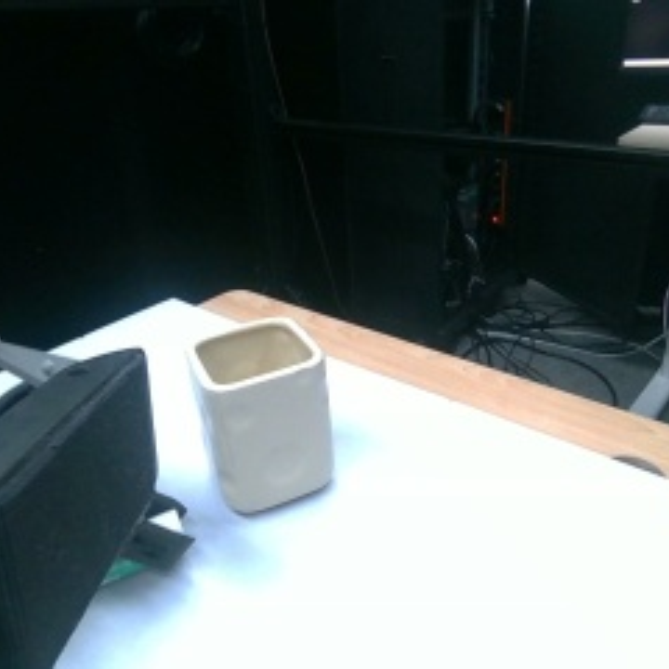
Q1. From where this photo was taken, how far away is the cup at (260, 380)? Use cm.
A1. Roughly 37.1 centimetres.

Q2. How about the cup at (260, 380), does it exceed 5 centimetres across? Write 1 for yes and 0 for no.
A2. 1

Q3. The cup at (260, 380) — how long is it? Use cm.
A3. Roughly 12.8 centimetres.

